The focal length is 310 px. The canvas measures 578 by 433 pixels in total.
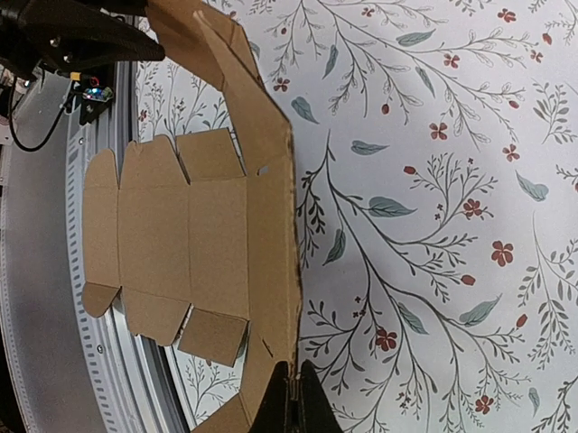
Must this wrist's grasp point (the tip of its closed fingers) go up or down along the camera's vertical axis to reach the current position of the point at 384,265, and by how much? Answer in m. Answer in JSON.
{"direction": "up", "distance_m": 0.019}

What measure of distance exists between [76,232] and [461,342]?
1.399ft

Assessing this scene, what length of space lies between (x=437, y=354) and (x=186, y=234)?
0.701ft

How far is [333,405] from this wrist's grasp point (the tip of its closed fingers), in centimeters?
13.4

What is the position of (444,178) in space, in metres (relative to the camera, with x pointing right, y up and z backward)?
(0.103, 0.024, -0.187)

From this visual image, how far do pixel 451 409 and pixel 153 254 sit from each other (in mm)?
271

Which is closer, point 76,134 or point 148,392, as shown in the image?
point 148,392

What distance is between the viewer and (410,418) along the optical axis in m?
0.170

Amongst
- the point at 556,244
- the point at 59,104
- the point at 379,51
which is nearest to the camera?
the point at 556,244

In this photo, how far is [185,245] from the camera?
0.819ft

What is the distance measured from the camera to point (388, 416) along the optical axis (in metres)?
0.176

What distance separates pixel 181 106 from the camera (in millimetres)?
287

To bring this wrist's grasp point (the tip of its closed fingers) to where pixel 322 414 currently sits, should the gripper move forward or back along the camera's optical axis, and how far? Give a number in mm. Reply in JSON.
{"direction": "back", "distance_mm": 31}

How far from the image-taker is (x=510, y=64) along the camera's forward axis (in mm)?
174

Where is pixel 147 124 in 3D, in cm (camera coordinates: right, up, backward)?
(-15.7, 9.9, -30.4)

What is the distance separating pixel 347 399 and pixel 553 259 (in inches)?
6.76

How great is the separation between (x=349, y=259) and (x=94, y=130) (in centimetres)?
36.8

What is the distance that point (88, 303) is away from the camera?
0.896 ft

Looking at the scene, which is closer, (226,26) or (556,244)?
(226,26)

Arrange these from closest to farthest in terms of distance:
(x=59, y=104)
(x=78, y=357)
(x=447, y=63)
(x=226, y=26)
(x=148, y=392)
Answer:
(x=226, y=26) → (x=447, y=63) → (x=148, y=392) → (x=78, y=357) → (x=59, y=104)

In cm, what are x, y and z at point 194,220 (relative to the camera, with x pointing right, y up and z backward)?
(-7.9, -0.5, -24.8)

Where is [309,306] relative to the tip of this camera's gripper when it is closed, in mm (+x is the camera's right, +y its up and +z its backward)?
(12, -12, -118)

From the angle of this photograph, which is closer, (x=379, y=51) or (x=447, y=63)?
(x=447, y=63)

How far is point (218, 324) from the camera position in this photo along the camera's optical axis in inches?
9.09

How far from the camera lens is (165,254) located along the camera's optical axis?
25.6 cm

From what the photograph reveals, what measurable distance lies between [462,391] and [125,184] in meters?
0.336

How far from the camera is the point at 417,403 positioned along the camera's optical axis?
0.171 meters
